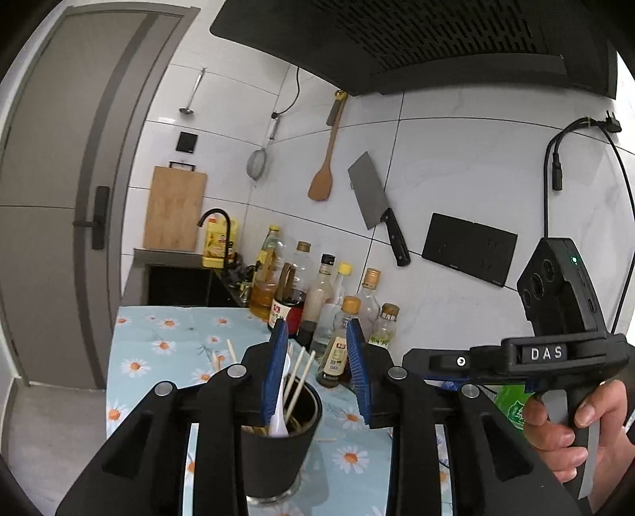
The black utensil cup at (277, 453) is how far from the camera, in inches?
6.6
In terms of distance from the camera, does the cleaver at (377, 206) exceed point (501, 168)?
yes
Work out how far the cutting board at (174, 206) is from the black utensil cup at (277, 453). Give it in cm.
106.3
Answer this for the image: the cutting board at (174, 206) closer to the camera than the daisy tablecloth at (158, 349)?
no
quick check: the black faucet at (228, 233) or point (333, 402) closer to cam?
point (333, 402)
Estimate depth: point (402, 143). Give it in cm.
48.6
